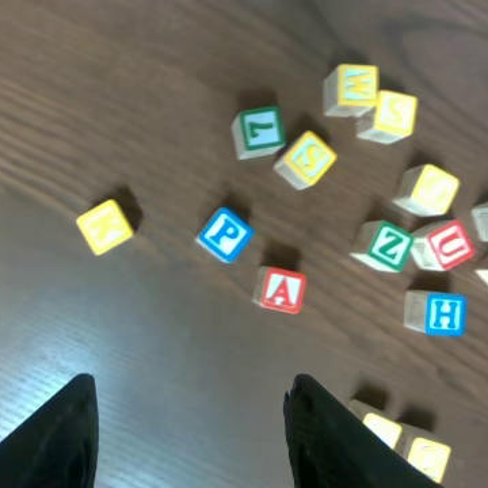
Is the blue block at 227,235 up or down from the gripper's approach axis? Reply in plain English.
To aim directly at the blue block at 227,235, the end effector must shift, in its own frame, down.
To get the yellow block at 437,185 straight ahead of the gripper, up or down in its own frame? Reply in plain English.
For pointing at the yellow block at 437,185, the required vertical shift in the end effector's frame is down.
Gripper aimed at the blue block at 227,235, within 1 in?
No
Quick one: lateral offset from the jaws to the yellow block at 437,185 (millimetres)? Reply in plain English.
To be in line with the yellow block at 437,185, the fingertips should slide 187 mm to the right.
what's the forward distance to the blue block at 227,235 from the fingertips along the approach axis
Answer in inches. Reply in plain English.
Along the tool axis, the blue block at 227,235 sits beyond the tool tip by 8.7 in.
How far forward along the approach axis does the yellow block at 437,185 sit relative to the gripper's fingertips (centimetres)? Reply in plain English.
In the gripper's forward direction, the gap from the tips to the yellow block at 437,185 measures 24.6 cm.
